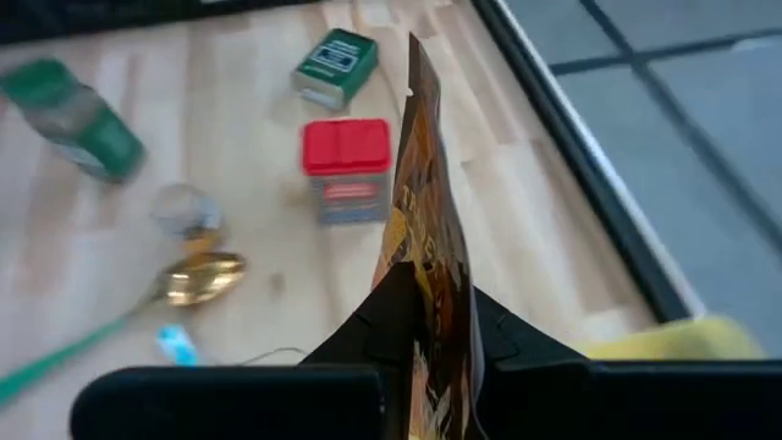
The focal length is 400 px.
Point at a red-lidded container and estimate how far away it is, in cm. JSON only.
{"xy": [346, 157], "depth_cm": 27.9}
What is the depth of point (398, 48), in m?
0.459
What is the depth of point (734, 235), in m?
1.300
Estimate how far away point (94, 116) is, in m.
0.316
